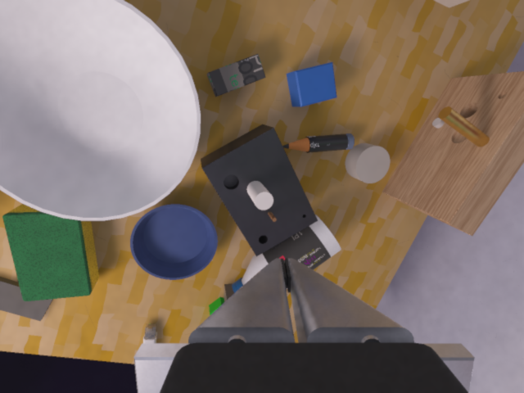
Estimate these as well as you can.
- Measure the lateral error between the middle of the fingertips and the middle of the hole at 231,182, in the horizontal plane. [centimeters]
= 1
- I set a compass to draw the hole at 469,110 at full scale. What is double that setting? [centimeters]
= 2
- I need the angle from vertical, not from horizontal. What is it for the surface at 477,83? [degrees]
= 0
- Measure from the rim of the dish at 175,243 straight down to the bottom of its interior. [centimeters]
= 2
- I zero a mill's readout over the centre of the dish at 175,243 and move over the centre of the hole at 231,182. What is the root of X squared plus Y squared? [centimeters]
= 9
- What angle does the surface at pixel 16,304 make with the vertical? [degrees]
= 90
